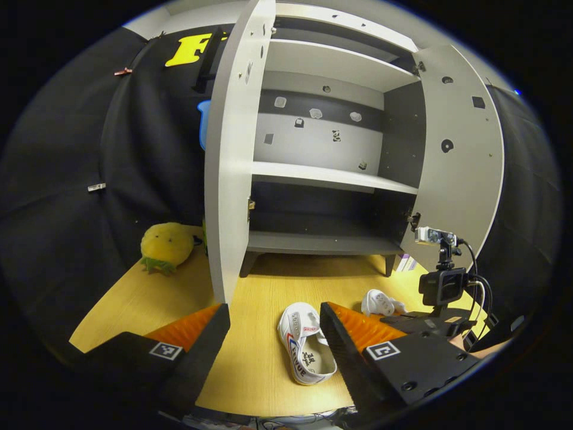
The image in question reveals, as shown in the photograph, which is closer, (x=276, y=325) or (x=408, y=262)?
(x=276, y=325)

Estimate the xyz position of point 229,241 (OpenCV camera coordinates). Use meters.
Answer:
(-0.076, 0.040, 0.244)

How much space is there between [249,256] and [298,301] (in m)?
0.186

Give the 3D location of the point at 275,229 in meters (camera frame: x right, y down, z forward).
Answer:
(-0.032, 0.047, 0.554)

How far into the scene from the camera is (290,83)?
555 millimetres

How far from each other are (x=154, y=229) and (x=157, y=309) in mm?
278

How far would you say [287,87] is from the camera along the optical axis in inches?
22.09

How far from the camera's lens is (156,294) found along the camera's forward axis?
360 millimetres

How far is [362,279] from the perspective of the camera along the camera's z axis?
536 mm

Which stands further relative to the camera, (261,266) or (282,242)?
(261,266)

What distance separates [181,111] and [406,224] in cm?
96.4

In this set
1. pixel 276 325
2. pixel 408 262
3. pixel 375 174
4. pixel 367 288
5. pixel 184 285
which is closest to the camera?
pixel 276 325

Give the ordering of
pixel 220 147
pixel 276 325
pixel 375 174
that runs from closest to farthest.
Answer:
pixel 220 147
pixel 276 325
pixel 375 174

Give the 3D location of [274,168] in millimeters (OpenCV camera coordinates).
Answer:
(-25, -118, 410)

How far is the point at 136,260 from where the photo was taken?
0.744 metres

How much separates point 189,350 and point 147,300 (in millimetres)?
419

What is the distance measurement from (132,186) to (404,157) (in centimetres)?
109.1

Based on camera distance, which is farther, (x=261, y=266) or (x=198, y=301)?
(x=261, y=266)

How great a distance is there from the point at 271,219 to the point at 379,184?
0.360 metres

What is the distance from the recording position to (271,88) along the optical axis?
0.558m

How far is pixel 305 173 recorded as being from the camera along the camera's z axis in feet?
1.359

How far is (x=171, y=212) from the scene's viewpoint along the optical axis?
760mm

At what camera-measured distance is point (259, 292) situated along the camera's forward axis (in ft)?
1.477
